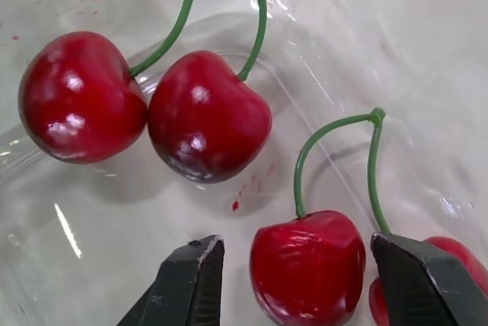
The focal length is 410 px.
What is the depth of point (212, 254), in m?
0.084
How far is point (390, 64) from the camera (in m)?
0.119
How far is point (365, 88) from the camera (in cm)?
11.8
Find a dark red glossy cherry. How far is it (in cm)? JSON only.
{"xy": [82, 104], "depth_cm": 9.6}
